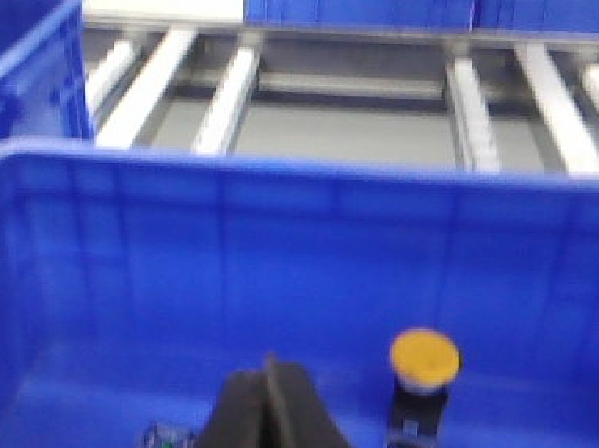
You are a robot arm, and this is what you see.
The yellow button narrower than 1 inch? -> nope
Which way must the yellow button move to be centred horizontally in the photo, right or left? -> left
